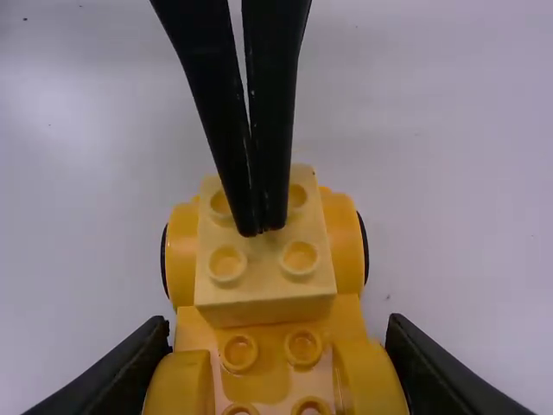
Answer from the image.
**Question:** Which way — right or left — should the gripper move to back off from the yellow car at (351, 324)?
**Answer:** left

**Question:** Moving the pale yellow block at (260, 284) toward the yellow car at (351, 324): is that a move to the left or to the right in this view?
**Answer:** right

